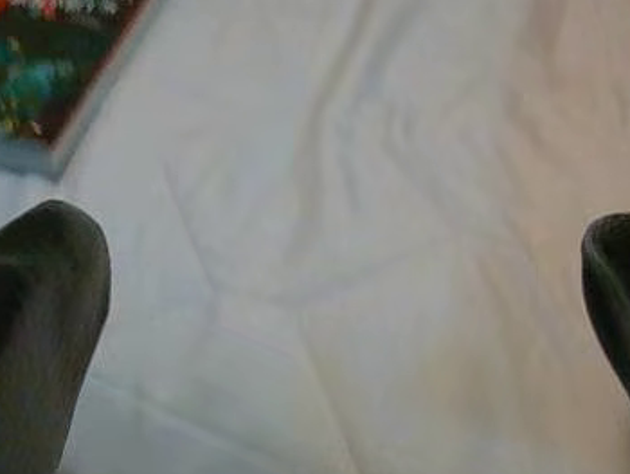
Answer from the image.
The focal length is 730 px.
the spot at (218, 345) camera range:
280 millimeters
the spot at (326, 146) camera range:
342 millimeters
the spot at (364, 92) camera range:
371 millimeters
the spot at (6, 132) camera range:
320 millimeters
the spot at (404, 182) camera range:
333 millimeters
